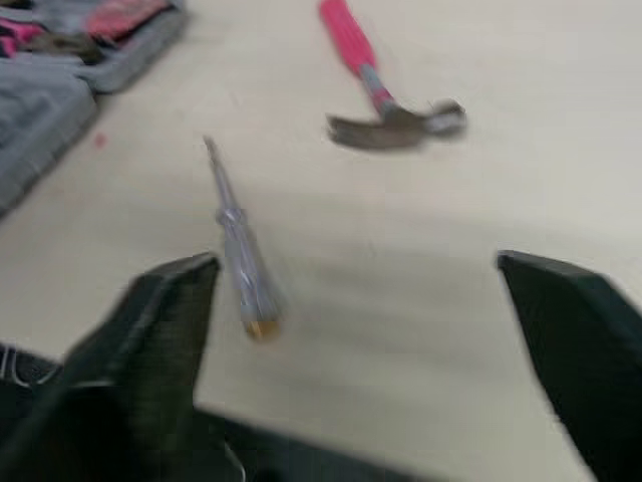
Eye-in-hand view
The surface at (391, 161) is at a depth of 21.3 centimetres.
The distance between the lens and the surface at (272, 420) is 13.8 centimetres.
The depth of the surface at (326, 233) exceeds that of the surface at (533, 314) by 10.4 centimetres.
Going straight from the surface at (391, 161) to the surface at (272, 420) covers 14.1 centimetres.
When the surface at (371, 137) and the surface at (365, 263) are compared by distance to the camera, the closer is the surface at (365, 263).
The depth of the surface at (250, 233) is 19.1 centimetres.
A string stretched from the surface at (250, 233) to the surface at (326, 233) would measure 3.7 centimetres.
